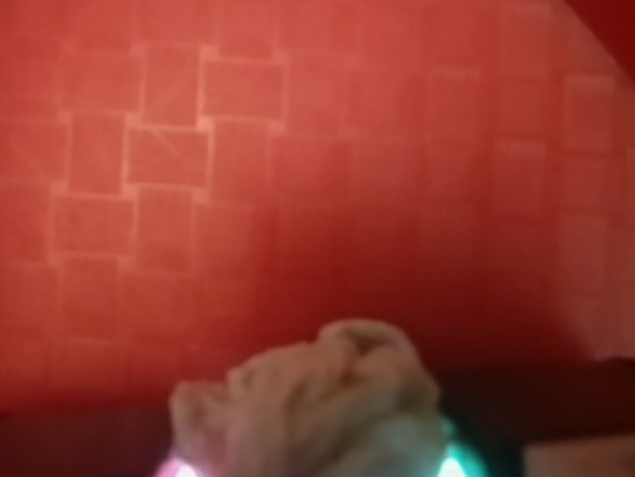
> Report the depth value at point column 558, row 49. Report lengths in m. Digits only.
0.065
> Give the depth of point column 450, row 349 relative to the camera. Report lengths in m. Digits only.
0.066
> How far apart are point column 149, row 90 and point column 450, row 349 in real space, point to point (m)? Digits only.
0.047
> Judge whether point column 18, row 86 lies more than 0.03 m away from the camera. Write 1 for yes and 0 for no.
1
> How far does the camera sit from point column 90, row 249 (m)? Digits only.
0.063
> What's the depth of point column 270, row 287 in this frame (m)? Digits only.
0.064
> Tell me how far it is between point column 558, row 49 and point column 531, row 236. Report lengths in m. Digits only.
0.023
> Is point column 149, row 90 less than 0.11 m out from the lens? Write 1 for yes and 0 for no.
1
